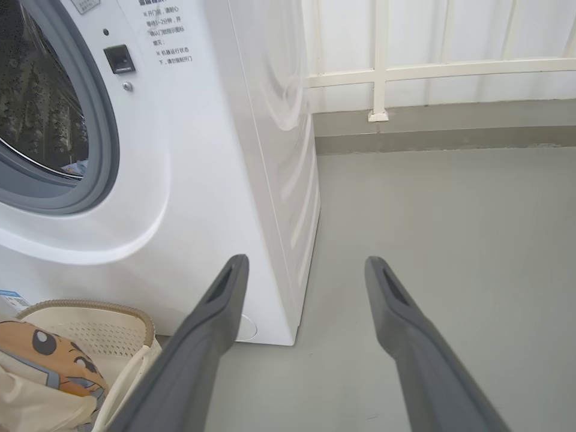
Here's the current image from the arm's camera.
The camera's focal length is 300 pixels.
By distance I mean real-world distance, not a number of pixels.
The straight-line distance between point (41, 17) and point (227, 414) is 49.7 cm.
Between point (319, 281) and point (335, 112), the one that comes first in depth is point (319, 281).
Between point (98, 343) and point (87, 68), the distance is 46.2 cm.
The estimated depth of point (321, 374) from the camera is 44.2 cm.
